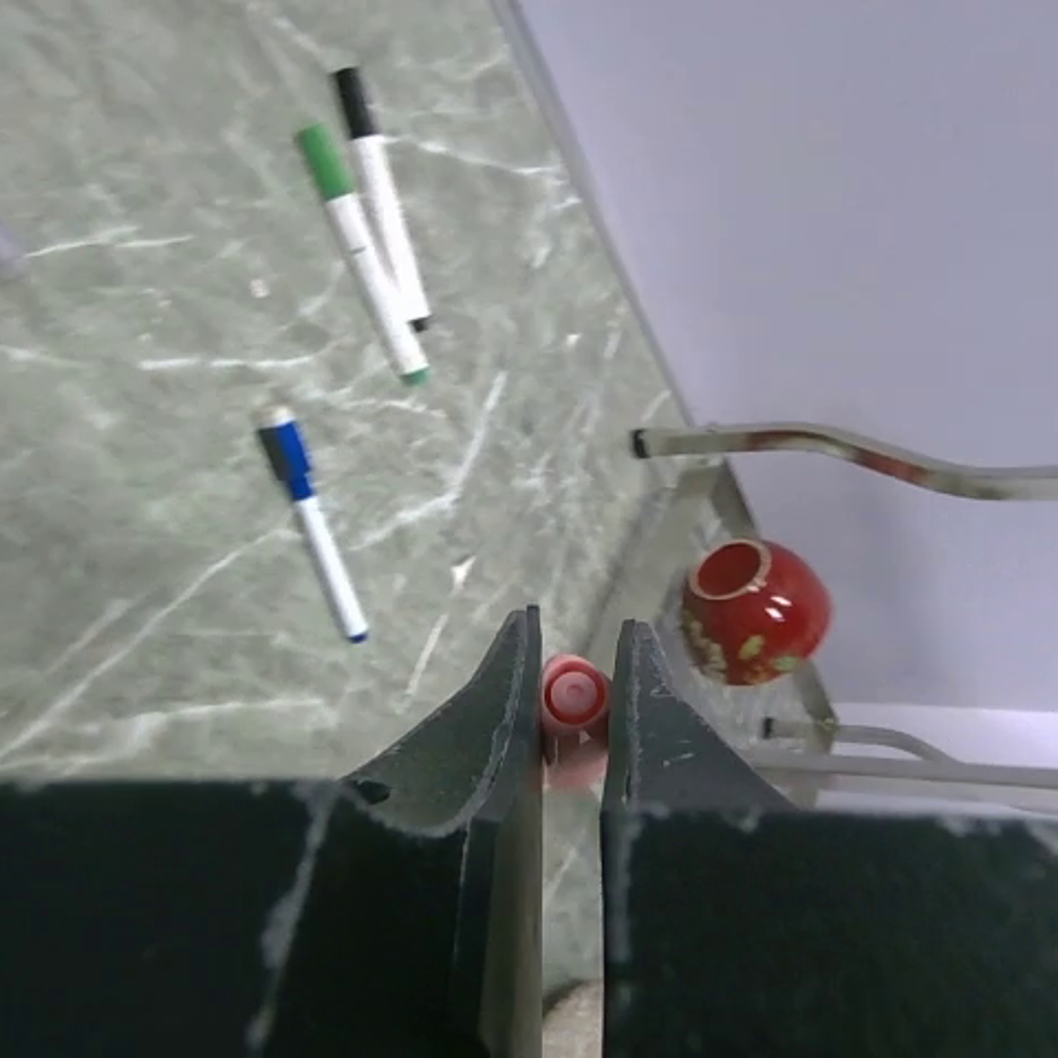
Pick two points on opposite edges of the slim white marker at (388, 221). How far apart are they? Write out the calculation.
Real size ≈ 12.2 cm
Opposite edges: (346, 68), (418, 329)
Apparent size = √((418 − 346)² + (329 − 68)²) = 271 px
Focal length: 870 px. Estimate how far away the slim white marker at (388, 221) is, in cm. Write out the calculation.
Depth = focal length × real size ÷ apparent size = 870 × 12.2 ÷ 271 = 39.2 cm
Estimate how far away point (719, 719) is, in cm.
78.4
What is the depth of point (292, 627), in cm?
36.5
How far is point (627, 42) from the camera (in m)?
0.54
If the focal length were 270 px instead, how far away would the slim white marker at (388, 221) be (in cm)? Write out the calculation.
Depth = focal length × real size ÷ apparent size = 270 × 12.2 ÷ 271 = 12.2 cm
